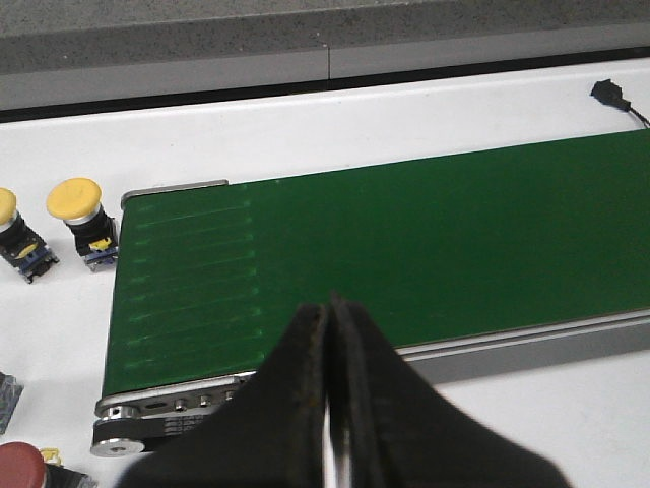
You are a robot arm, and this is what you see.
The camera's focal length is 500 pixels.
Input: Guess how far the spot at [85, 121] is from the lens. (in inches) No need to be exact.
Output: ~21 in
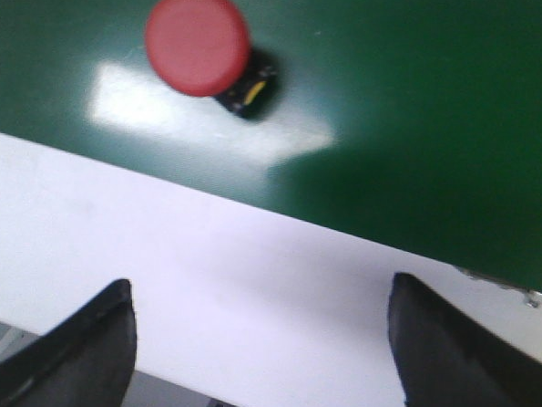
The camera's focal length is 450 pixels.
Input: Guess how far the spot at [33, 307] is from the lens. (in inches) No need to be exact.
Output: ~13 in
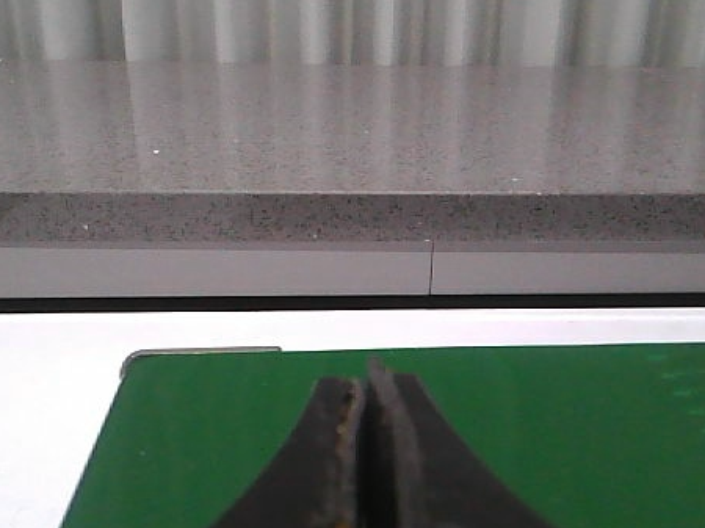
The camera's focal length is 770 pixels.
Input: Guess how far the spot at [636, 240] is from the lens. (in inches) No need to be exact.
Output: ~23 in
